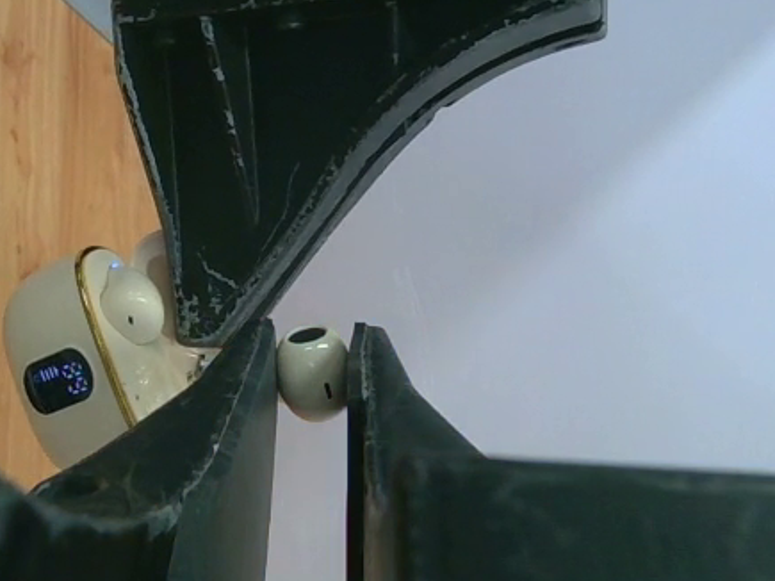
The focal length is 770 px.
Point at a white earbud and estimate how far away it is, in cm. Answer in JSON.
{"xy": [310, 350], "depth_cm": 14.1}
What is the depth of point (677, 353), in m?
0.629
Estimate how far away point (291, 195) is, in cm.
16.9
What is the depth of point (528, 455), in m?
0.645
